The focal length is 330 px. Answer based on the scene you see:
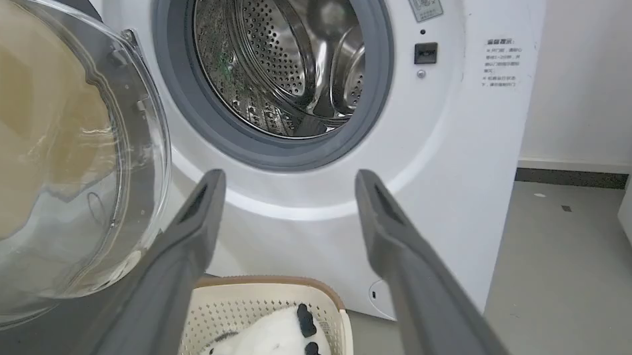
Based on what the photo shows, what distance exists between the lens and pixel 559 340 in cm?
56.4

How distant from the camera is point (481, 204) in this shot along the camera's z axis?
40.5 cm

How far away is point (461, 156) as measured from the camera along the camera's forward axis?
379mm

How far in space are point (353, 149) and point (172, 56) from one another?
29.3 centimetres

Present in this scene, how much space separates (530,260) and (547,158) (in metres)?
0.289

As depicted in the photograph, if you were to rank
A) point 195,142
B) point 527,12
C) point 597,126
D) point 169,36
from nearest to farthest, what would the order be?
point 527,12 → point 169,36 → point 195,142 → point 597,126

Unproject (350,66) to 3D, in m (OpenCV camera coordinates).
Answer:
(0.075, -0.246, 0.725)

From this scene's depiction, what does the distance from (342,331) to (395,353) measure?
18.2 centimetres

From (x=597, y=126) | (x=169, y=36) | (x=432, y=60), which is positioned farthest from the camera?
(x=597, y=126)

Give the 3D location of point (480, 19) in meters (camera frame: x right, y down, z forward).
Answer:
(0.147, -0.142, 0.299)

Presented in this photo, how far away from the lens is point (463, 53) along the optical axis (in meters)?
0.326

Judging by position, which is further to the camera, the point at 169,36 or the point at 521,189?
the point at 521,189

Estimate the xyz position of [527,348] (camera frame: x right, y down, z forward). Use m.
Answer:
(0.337, 0.274, 0.560)

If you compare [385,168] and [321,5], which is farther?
[321,5]

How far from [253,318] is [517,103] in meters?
0.500

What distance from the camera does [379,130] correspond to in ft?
1.353

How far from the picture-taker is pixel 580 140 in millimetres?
796

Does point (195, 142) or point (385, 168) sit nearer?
point (385, 168)

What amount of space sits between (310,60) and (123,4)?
0.432m

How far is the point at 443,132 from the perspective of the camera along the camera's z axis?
1.229ft

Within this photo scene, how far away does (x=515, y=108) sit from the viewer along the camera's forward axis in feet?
1.095

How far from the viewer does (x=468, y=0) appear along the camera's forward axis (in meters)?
0.293

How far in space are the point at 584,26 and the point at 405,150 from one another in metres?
0.566
